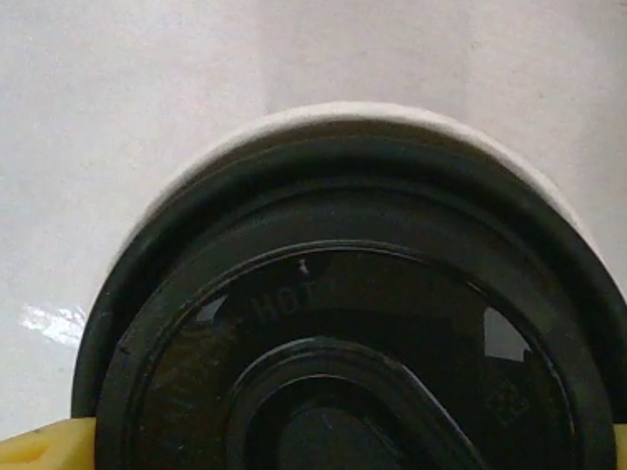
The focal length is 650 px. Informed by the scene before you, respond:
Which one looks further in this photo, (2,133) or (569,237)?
(2,133)

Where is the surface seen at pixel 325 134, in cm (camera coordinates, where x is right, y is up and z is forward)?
(0.2, 1.4, 9.2)

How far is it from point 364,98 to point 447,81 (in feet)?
0.088

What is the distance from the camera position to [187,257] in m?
0.091

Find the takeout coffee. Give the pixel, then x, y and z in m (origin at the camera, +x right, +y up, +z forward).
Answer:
(356, 394), at (0.006, -0.020, 0.082)

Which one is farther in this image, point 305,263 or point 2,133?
point 2,133

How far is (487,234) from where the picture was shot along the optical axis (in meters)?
0.087

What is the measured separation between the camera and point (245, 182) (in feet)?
0.303

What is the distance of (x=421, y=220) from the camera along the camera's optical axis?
8.1 cm

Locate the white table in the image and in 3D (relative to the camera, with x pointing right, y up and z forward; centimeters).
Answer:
(33, 76), at (-9.1, 5.2, 21.6)

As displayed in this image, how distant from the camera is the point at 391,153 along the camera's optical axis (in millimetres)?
90

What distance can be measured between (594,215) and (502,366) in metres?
0.141

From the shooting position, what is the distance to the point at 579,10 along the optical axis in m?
0.198

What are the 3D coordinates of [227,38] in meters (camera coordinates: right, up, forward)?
(-0.027, 0.063, 0.209)

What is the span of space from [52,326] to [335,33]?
5.34 inches

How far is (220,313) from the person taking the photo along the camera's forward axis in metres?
0.085

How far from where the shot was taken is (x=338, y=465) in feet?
0.274

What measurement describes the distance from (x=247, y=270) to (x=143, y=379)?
2.0cm
